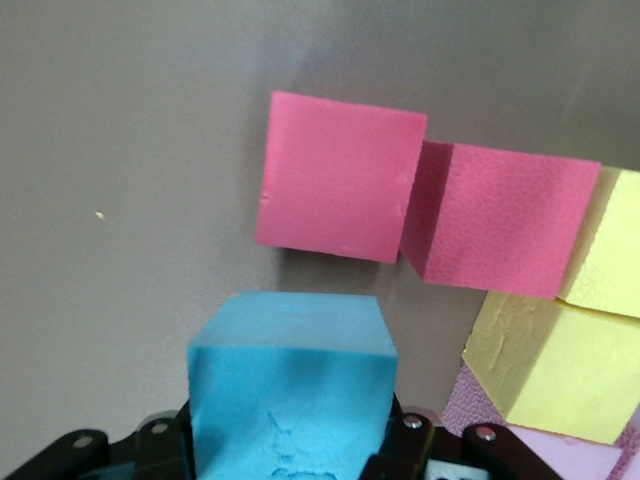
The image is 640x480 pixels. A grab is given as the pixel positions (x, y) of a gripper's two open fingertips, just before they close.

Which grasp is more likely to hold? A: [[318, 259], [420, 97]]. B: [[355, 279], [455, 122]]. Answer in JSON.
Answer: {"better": "A", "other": "slips"}

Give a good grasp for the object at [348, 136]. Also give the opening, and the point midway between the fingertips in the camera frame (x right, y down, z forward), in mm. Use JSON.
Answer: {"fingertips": [[299, 252], [399, 94]], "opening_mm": 83, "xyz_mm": [11, -29, 174]}

